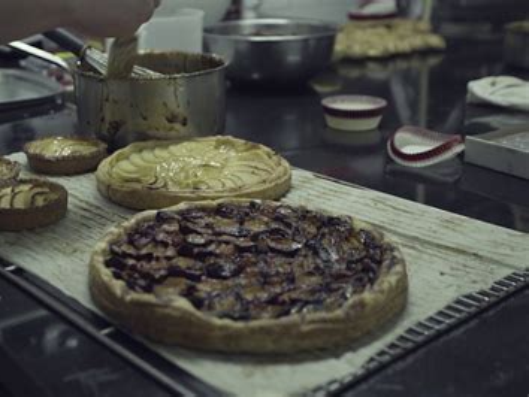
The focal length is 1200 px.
Of the golden pastry crust at (x=245, y=332) and the metal saucepan at (x=150, y=97), the shallower in depth is the golden pastry crust.
The distance between the lens and pixel (x=41, y=326) is 1.08 m.
Measured from the camera, the farther of pixel (x=11, y=109) and the small tartlet at (x=20, y=205) is pixel (x=11, y=109).
The scene depth at pixel (x=359, y=326) is 1.03 m.
